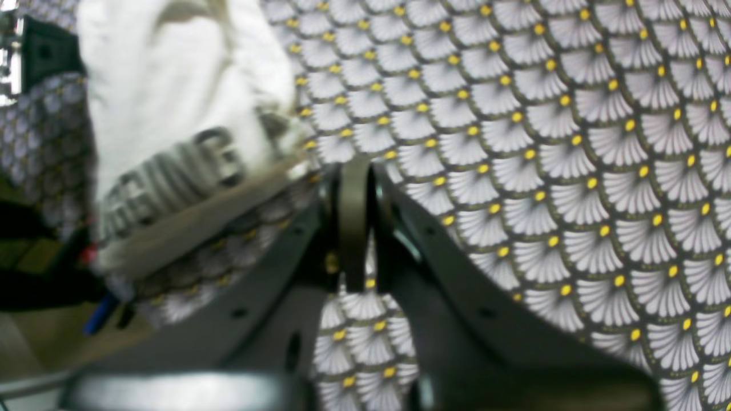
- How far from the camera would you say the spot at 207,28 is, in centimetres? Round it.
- 23 centimetres
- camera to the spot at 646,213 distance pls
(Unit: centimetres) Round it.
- 18 centimetres
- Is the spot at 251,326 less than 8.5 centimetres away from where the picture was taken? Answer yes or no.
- yes
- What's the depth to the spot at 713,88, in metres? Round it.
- 0.18 metres
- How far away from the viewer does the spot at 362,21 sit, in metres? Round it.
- 0.24 metres
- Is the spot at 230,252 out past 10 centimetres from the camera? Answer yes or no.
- yes
